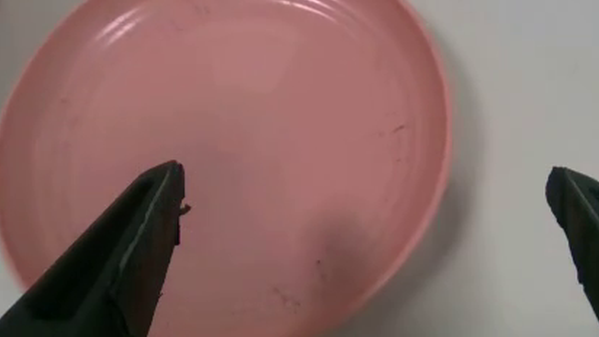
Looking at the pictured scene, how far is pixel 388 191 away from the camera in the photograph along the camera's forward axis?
0.596 feet

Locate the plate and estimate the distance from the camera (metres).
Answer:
(234,148), 0.214 metres

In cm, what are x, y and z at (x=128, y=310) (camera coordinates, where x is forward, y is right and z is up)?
(8.9, -3.2, -2.6)

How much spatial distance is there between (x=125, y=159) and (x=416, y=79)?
0.430 feet

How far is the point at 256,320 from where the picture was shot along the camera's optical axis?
172mm

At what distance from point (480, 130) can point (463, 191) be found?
30 mm

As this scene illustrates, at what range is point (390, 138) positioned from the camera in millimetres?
192

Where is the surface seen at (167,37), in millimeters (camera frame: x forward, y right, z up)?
(228, -61, 61)

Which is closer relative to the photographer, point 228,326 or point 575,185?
point 575,185

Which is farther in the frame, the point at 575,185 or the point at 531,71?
the point at 531,71

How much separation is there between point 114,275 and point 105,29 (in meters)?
0.167

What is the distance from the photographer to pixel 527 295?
168mm

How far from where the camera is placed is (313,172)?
20.2 cm

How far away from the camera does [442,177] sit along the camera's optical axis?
0.167 metres

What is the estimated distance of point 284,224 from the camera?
0.195 meters

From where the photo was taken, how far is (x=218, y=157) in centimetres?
21.4

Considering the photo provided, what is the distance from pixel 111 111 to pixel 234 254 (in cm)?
9.0
